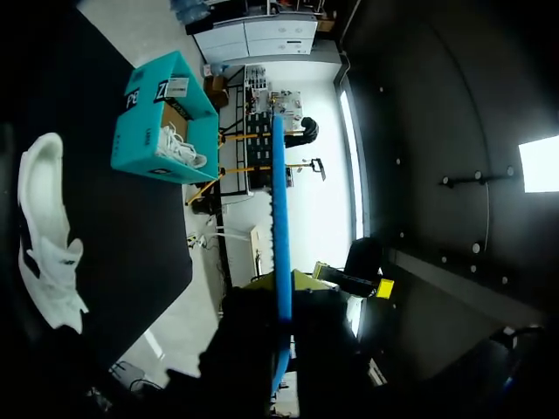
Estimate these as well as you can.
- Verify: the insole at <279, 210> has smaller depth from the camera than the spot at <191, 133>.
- Yes
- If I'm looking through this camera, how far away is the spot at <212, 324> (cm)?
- Roughly 220.3 centimetres.
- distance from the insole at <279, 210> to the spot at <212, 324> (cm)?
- Somewhere around 297.9 centimetres.
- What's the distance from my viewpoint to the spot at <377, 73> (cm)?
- The spot at <377, 73> sits about 269.4 centimetres away.
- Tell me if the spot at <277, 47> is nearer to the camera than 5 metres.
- Yes
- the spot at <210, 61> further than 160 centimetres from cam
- Yes
